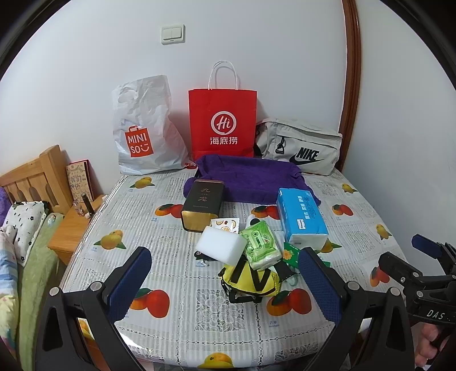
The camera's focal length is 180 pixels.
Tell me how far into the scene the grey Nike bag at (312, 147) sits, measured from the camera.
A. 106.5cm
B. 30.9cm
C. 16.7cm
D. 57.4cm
D

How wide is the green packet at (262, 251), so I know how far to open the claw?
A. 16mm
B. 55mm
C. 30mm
B

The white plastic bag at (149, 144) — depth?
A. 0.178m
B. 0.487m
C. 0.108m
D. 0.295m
B

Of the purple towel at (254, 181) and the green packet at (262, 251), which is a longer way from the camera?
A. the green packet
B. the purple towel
B

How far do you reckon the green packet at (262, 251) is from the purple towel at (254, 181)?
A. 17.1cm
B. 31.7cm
B

